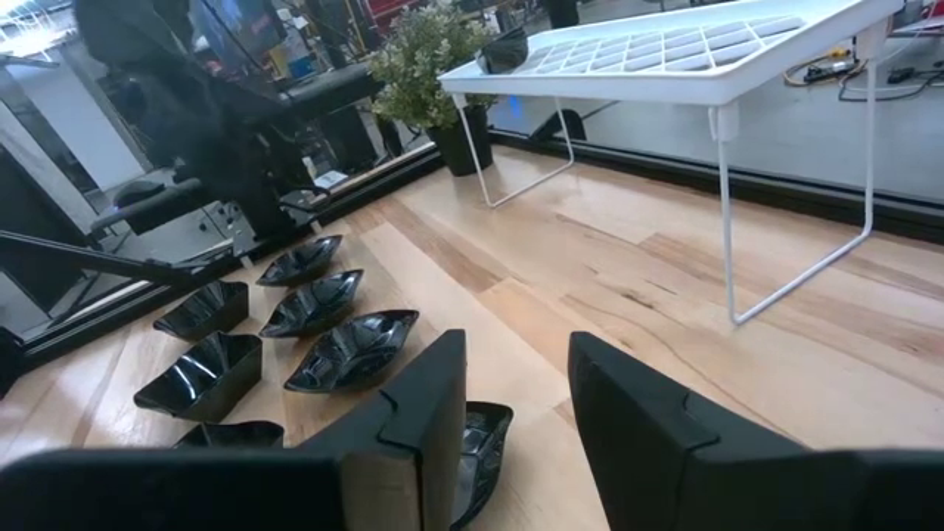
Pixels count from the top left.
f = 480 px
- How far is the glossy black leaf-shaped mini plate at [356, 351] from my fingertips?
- 27.4 cm
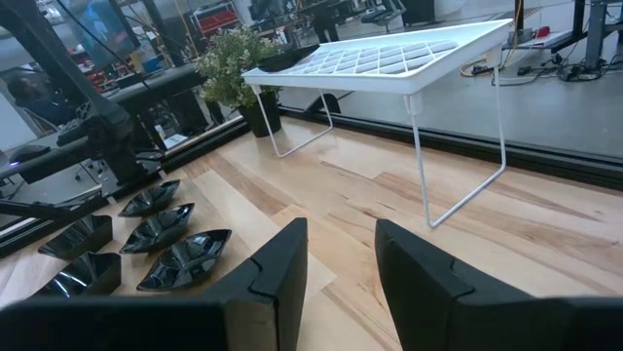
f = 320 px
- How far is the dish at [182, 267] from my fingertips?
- 29.4 cm
